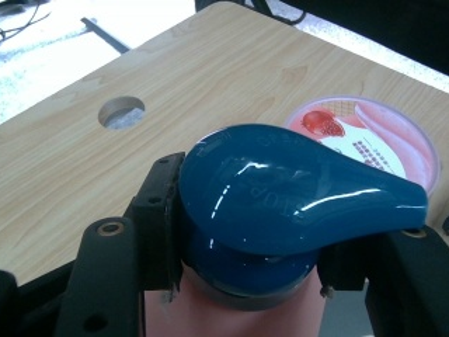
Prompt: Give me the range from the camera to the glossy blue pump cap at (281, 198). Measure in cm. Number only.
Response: 7.1

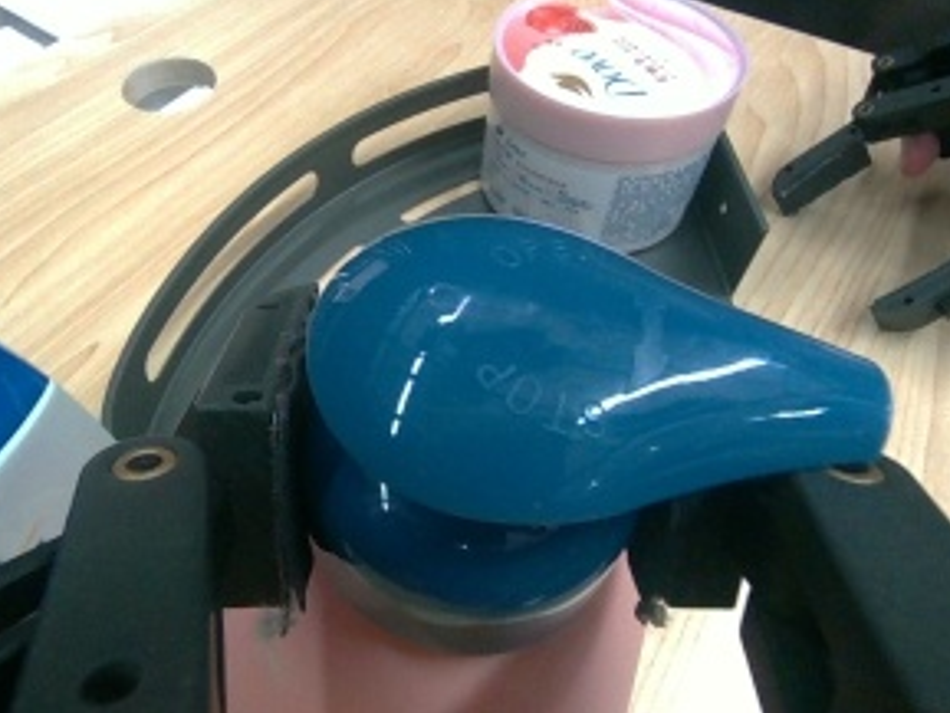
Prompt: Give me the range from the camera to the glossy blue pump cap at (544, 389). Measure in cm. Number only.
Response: 7.1

